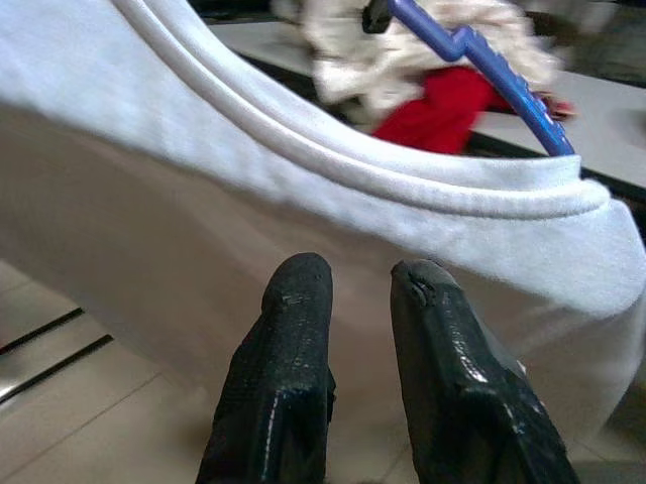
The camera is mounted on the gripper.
1. Could you check which is nearer to the camera, the spot at (29, 411) or the spot at (312, 180)?
The nearer to the camera, of the spot at (29, 411) and the spot at (312, 180), is the spot at (312, 180).
2. Which is the more faraway one, the spot at (509, 279) or the spot at (28, 456)?
In this photo, of the spot at (509, 279) and the spot at (28, 456), the more distant one is the spot at (28, 456).
3. Estimate the real-world distance between the spot at (28, 456) and the spot at (491, 337).
The spot at (28, 456) and the spot at (491, 337) are 105.6 centimetres apart.
